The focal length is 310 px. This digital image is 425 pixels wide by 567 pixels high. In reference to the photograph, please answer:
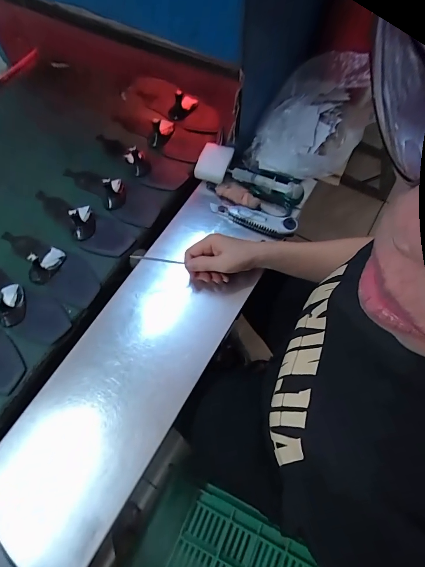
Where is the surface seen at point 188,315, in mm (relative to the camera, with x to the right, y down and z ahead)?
(-40, 54, 527)

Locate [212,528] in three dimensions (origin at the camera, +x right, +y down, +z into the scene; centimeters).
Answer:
(0.0, 46.6, 58.8)

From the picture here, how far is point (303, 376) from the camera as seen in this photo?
300 mm

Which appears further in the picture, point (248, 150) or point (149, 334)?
point (248, 150)

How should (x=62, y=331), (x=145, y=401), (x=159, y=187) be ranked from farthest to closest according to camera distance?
(x=159, y=187) > (x=62, y=331) > (x=145, y=401)

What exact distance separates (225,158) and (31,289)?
0.435m

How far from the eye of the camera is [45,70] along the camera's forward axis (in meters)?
0.705

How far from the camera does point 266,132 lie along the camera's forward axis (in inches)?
22.55

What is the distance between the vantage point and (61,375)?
0.472 meters

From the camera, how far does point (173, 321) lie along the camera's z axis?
0.521m

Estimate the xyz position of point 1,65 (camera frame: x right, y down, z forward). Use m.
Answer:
(-0.553, -0.570, 0.807)

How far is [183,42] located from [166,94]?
0.649 feet

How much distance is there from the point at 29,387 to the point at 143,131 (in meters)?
0.601

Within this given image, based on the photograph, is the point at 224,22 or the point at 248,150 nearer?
the point at 224,22

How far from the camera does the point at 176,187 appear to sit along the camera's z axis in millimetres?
634

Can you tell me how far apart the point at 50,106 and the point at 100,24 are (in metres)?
0.262

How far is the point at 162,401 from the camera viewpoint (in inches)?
18.25

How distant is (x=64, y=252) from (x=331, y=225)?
1.511m

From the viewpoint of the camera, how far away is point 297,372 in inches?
12.15

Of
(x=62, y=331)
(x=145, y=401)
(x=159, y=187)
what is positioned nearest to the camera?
(x=145, y=401)

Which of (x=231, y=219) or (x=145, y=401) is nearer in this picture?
(x=145, y=401)

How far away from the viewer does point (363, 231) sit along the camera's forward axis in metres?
1.693

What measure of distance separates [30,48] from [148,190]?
47.3 centimetres
